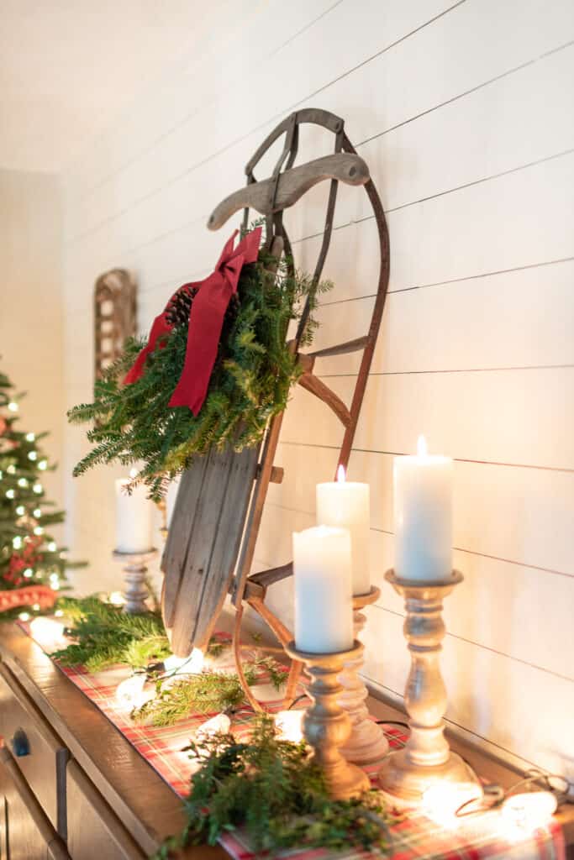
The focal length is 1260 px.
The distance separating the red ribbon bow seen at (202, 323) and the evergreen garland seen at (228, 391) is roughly ten centimetres.
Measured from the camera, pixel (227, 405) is one hundred seventy-three centimetres away.
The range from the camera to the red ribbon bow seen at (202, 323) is one hundred seventy-six centimetres.
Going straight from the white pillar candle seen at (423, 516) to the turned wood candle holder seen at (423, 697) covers twenty-two centimetres.
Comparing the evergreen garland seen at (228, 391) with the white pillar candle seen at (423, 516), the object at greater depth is the evergreen garland.
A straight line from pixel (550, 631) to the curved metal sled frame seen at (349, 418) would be forty-four centimetres long.
